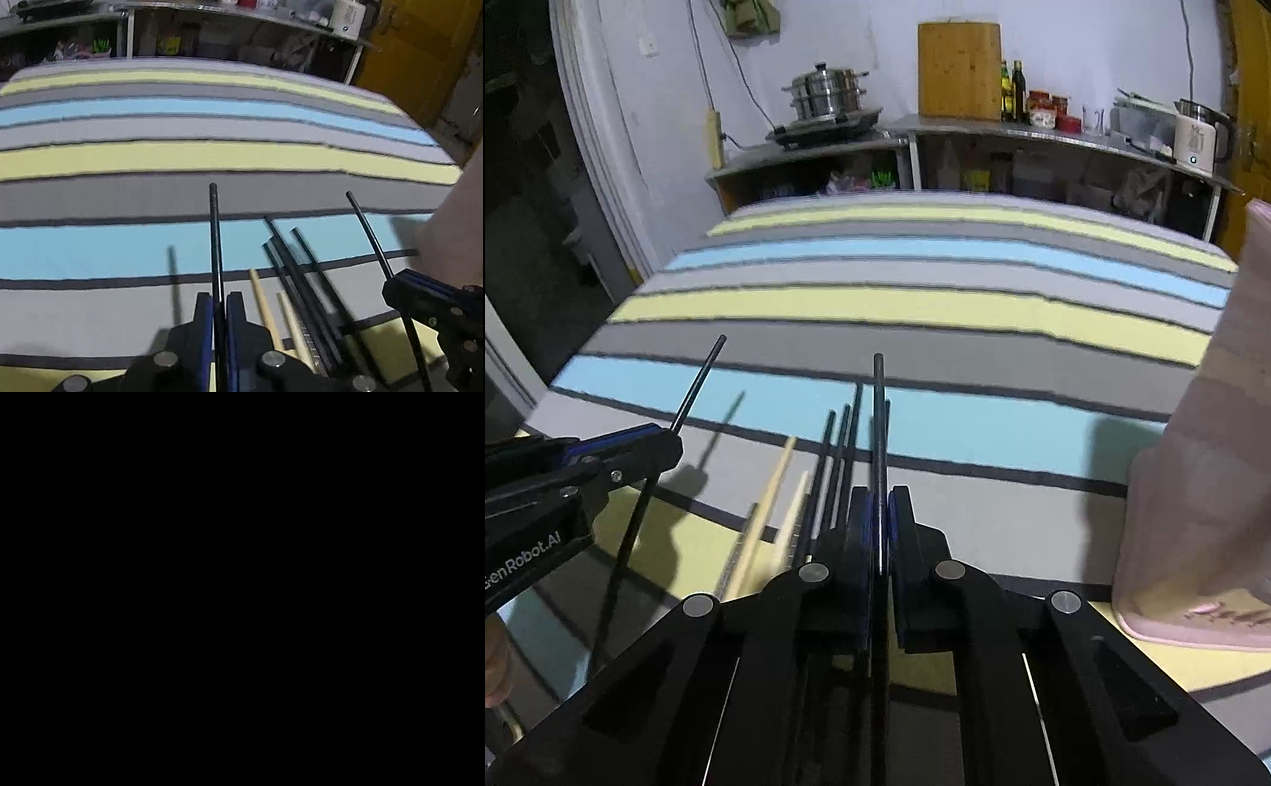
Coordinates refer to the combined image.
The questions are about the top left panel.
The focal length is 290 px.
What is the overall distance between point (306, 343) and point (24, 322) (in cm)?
17.2

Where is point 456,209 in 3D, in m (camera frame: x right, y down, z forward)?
(0.187, 0.006, 0.204)

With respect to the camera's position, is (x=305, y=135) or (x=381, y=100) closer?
(x=305, y=135)

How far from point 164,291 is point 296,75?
0.483m

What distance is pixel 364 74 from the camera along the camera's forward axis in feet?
4.432

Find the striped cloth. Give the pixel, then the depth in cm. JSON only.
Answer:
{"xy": [125, 157], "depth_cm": 24.8}

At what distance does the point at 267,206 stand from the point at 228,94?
0.683 feet

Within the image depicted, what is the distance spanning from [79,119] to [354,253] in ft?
0.995

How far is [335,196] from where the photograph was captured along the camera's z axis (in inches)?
10.58

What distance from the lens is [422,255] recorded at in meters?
0.237

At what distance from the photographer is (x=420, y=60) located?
1342mm

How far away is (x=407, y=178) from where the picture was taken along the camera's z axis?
0.338 m

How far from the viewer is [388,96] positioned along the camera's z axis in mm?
1490

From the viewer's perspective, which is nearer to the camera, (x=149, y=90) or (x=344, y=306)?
(x=344, y=306)

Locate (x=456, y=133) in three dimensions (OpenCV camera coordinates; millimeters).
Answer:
(2638, -822, 2827)

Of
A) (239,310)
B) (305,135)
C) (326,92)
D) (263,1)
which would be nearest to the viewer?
(239,310)

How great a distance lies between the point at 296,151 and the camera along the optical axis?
0.311 metres

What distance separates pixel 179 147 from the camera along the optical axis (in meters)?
0.273
